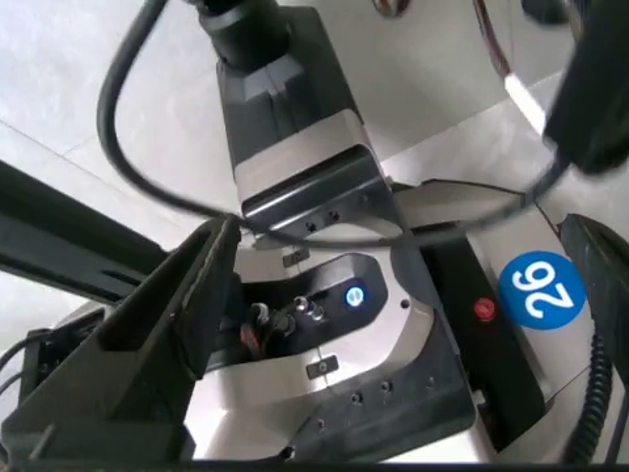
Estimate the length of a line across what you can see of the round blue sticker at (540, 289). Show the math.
Actual span ≈ 9.5 cm
Opposite edges: (523, 255), (559, 326)
Span in the image = sqrt((559 - 523)^2 + (326 - 255)^2) = 80 px
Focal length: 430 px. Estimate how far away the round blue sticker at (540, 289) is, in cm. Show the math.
Depth = focal length * actual span / span in the image = 430 * 9.5 / 80 = 51.1 cm
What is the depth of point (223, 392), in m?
0.333
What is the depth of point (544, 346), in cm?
50.0
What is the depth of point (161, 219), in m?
0.868
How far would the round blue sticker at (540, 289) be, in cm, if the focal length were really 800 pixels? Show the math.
Depth = focal length * actual span / span in the image = 800 * 9.5 / 80 = 95.0 cm
